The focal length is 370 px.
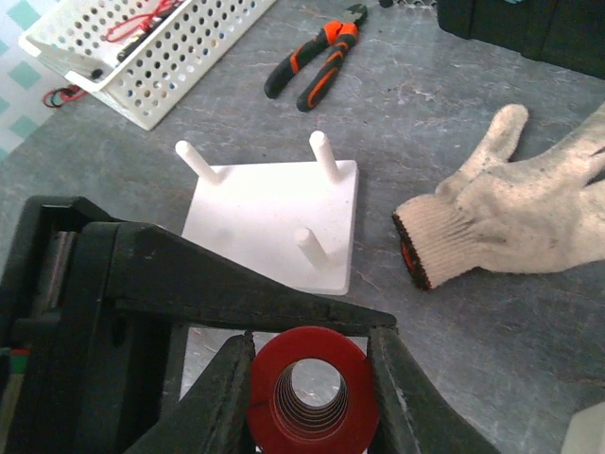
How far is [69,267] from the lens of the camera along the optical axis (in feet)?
0.328

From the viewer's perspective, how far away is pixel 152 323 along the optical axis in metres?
0.103

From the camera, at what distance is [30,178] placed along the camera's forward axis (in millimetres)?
471

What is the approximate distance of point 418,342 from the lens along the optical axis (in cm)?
26.3

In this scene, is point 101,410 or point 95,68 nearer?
point 101,410

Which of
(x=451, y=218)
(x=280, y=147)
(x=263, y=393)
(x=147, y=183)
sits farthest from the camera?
(x=147, y=183)

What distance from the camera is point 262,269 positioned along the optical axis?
0.307m

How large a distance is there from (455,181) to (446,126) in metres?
0.066

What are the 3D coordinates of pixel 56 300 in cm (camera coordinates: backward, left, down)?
(-9.6, 6.4, 2.0)

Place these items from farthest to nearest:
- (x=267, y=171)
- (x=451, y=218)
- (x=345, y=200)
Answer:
(x=267, y=171)
(x=345, y=200)
(x=451, y=218)

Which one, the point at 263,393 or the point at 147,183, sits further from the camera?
the point at 147,183

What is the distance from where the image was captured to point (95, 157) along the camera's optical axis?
44.9 cm

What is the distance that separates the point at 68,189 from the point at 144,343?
0.418 m

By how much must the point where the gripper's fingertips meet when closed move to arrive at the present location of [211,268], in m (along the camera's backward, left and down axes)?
(-0.007, 0.026, -0.021)

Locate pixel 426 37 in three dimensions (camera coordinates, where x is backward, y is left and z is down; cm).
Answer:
(-38.1, -13.3, -19.7)

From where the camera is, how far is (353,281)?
0.967ft

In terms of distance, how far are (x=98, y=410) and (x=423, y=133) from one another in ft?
1.055

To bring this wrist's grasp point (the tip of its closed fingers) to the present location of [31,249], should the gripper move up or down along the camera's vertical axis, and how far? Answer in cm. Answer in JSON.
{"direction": "up", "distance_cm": 2.7}

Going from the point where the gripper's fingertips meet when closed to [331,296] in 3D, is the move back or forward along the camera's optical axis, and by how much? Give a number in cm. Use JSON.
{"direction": "forward", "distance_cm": 19.9}

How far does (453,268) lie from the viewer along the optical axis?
0.867 ft

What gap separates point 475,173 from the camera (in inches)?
11.60

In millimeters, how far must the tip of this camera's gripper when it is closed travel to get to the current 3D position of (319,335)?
12

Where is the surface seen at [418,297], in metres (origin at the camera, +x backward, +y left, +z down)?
(-0.275, -0.089, 0.054)

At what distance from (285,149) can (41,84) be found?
41.4 centimetres

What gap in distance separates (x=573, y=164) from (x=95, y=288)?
0.980 ft

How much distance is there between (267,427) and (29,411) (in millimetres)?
53

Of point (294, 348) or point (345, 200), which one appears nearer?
point (294, 348)
